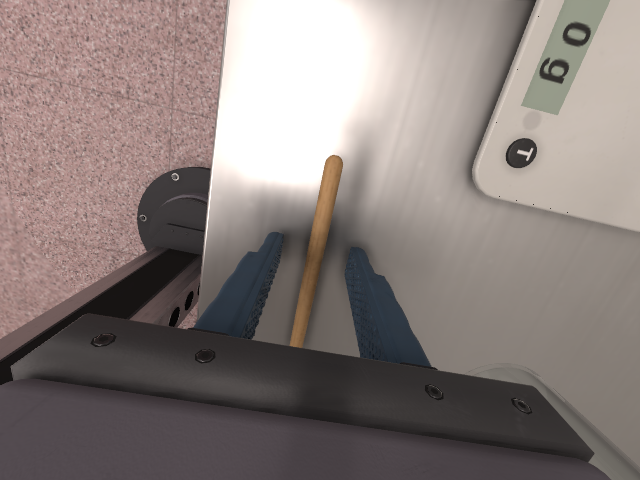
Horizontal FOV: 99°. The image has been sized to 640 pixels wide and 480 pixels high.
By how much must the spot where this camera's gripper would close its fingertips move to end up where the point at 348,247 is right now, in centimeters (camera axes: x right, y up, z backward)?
(2.6, 0.5, -0.2)

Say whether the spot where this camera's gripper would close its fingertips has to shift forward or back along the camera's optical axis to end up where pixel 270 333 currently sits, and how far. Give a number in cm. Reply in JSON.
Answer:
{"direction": "forward", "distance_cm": 2.7}

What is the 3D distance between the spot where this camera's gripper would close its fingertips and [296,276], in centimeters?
2.6

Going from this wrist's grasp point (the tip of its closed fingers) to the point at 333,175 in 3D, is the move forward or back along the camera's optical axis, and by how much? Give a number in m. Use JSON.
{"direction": "back", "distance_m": 0.026}

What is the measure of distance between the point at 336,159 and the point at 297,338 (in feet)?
0.47

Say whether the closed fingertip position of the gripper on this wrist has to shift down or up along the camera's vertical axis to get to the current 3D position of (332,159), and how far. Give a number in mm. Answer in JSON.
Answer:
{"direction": "up", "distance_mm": 64}

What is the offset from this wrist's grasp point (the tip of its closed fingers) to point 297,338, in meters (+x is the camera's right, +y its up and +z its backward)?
(-0.014, -0.069, -0.014)

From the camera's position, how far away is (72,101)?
96.2 cm

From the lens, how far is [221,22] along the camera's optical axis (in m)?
0.89

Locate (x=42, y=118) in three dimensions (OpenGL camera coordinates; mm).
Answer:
(-995, 436, -979)

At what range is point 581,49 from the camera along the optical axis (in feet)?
0.50

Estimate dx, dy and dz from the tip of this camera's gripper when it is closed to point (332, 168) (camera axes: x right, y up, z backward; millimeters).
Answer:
(12, 58, 28)

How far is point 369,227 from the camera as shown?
20.5cm

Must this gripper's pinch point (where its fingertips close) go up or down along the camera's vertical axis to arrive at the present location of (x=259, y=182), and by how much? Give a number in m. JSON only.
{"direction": "up", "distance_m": 0.052}

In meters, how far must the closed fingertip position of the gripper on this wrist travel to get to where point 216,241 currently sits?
0.08

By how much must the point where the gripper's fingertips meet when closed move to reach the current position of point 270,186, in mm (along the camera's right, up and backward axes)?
(-32, 49, 12)

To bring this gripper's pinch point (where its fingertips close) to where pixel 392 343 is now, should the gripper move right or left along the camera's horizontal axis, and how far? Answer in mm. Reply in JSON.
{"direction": "right", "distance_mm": 31}

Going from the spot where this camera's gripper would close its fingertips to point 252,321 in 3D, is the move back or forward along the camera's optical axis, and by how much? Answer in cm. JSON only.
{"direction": "back", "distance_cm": 9.8}
